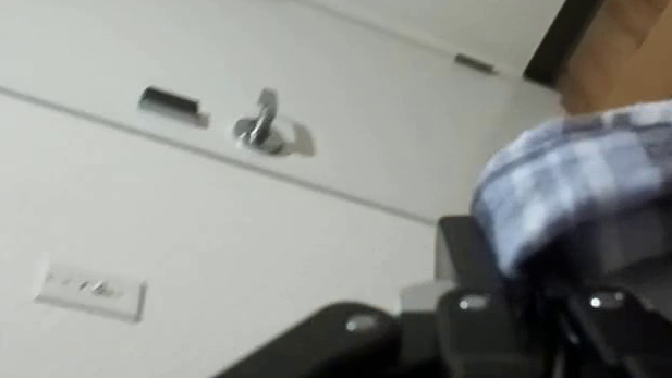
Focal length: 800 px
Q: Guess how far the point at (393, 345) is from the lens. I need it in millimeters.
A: 122 mm
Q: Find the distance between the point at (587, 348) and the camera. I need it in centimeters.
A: 12.1 cm
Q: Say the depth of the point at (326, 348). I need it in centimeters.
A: 11.4 cm
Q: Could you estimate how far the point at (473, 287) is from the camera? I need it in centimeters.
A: 13.4 cm
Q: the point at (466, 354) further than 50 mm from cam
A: yep
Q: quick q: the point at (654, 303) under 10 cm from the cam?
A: nope
